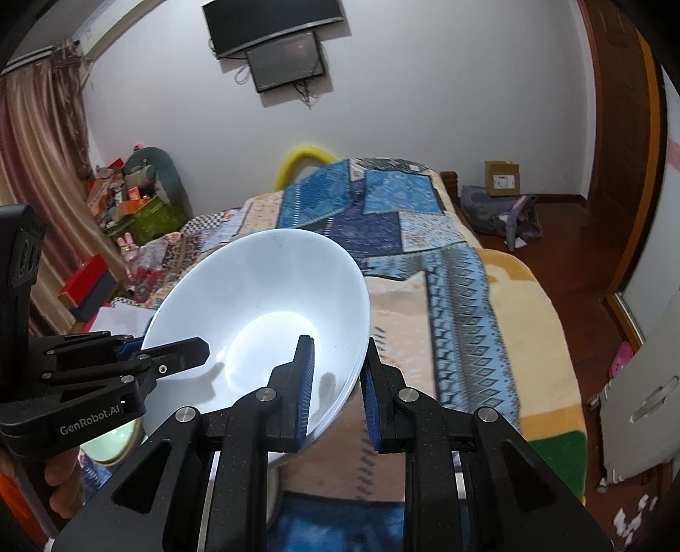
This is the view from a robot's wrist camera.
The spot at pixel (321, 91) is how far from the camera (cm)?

approx. 118 cm

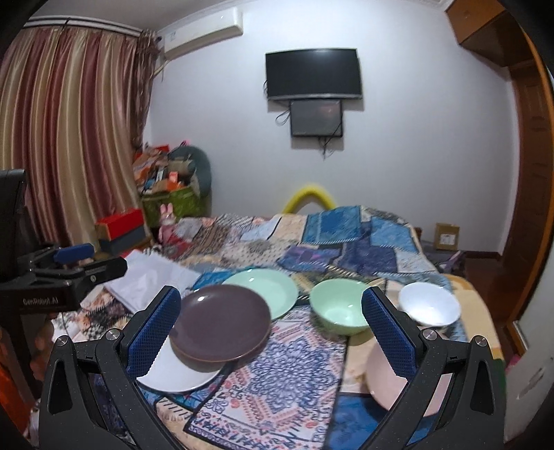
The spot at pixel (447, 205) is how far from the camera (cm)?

approx. 135 cm

